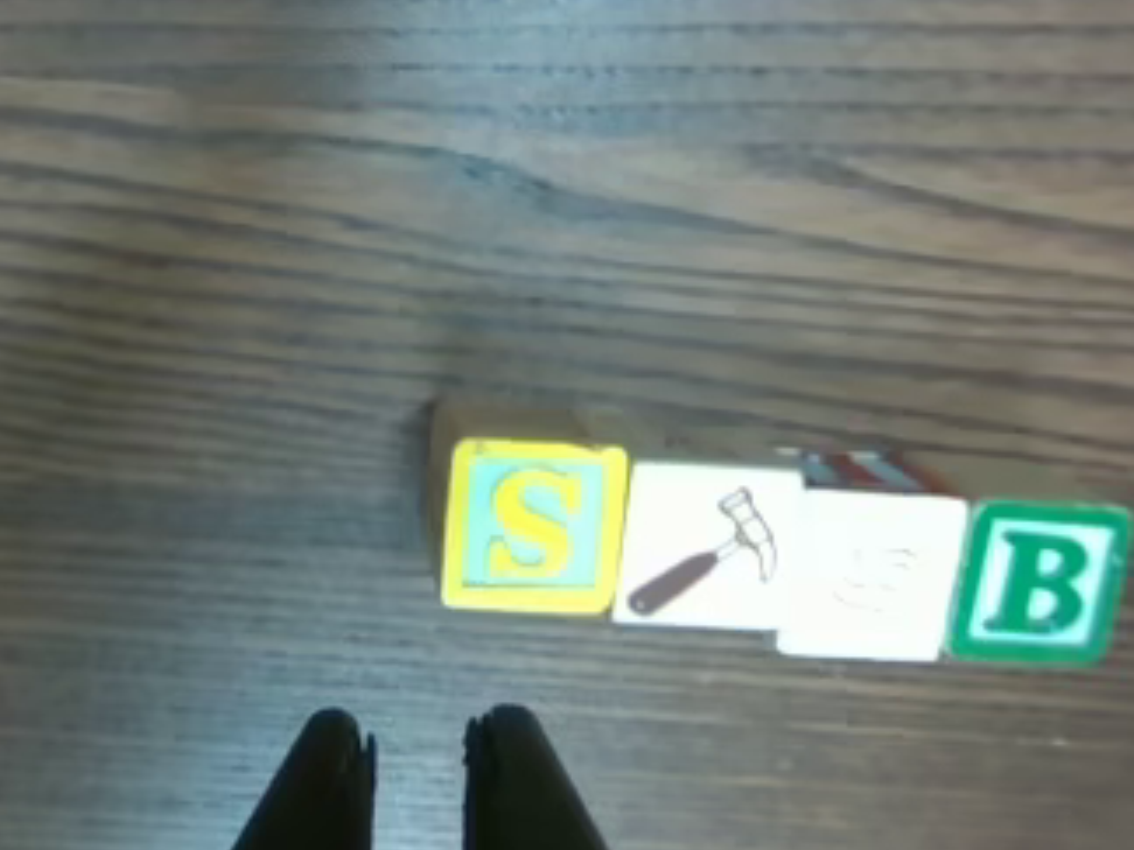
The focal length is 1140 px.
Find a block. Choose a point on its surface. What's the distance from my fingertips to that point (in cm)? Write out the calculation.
Where the fingertips would meet: at (392, 772), depth ≈ 9.5 cm
Block: at (526, 466), depth ≈ 18.5 cm
Ahead = object depth − fingertip depth = 18.5 − 9.5 = 9.0 cm
Right of the fingertips ≈ 2.1 cm
Down from the fingertips ≈ -1.8 cm
Straight-line distance = √(ahead² + right² + down²) = √(9.0² + 2.1² + (-1.8)²) = 9.4 cm
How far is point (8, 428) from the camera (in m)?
0.208
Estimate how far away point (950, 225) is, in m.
0.213
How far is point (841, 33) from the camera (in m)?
0.204
